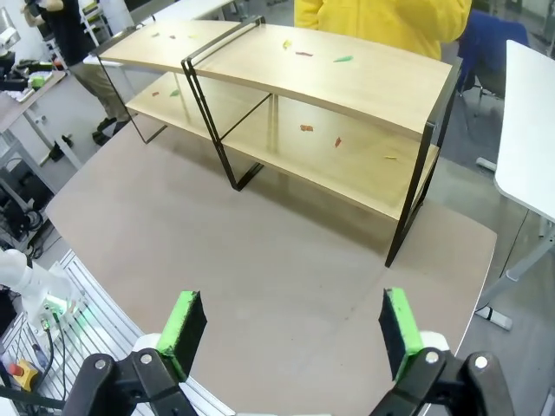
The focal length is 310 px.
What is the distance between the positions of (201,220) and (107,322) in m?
0.415

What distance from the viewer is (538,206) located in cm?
60.7

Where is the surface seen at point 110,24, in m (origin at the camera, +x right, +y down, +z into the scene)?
(-2.329, -2.652, 3.356)

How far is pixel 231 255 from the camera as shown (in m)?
0.666

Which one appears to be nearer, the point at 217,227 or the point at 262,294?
the point at 262,294

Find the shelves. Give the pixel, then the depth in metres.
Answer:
(347, 82), 0.396 metres

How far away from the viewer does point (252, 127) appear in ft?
2.112

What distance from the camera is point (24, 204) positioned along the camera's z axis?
1721 millimetres

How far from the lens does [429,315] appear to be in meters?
0.521

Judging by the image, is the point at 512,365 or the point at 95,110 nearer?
the point at 512,365

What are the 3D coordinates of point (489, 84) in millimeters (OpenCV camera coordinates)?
(1567, -962, 1795)

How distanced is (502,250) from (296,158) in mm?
1585

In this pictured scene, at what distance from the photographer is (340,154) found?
0.562 meters

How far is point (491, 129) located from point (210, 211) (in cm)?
228.2

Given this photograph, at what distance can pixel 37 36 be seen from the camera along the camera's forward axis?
11.824ft

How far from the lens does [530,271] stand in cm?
133.3

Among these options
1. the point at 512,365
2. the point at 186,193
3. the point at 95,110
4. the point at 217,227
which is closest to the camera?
the point at 217,227

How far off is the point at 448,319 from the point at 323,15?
2.675 feet
